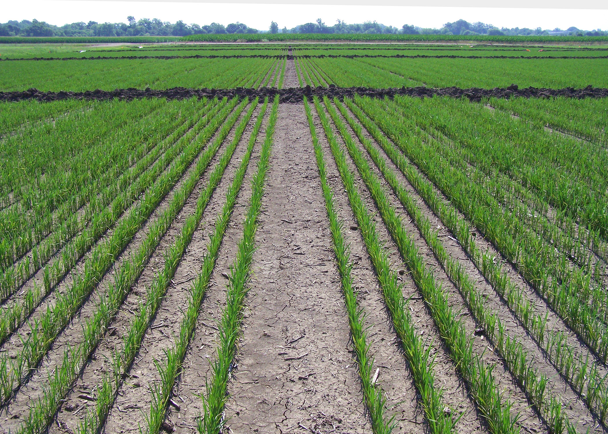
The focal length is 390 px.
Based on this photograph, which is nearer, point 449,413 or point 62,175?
point 449,413

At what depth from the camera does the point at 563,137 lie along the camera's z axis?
831 cm

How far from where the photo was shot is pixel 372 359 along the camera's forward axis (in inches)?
108

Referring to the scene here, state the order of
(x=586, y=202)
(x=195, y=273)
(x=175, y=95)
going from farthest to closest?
(x=175, y=95) > (x=586, y=202) > (x=195, y=273)

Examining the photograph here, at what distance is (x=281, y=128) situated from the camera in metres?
9.98

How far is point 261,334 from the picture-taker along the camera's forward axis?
9.93 ft

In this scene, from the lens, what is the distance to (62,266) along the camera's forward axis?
12.5 feet

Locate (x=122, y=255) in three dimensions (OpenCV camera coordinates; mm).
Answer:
(-1926, 410, 4098)

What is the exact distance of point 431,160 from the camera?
6.67m

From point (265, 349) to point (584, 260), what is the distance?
3228 mm

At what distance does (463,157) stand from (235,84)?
12.8 metres

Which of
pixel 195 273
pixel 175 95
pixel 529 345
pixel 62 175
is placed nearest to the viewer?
pixel 529 345

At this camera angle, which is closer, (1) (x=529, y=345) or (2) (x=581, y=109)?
(1) (x=529, y=345)

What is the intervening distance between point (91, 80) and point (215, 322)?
19.0 metres

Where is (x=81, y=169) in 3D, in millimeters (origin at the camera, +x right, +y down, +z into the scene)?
(-3680, -777, 6375)

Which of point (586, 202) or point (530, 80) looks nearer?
point (586, 202)

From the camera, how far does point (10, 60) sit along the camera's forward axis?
110ft

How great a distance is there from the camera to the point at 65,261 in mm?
3844

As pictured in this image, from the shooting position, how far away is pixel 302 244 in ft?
14.6

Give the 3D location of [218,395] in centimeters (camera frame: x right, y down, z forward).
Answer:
(-52, 108, 232)

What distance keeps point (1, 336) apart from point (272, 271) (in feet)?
7.24

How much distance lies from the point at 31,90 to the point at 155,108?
601 centimetres

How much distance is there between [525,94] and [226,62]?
21822mm
